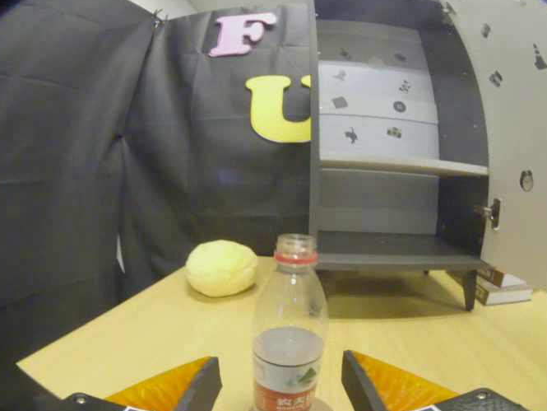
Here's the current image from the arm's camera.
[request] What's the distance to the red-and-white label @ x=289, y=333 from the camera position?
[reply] 17.7 cm.
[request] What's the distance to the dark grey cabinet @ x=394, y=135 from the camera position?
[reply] 69.0 cm.
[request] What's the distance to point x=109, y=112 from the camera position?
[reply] 84.5 cm.
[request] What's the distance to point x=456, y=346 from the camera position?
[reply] 31.4 cm.
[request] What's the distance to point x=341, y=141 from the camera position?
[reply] 71.8 cm.
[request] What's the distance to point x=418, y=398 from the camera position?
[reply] 7.3 cm.
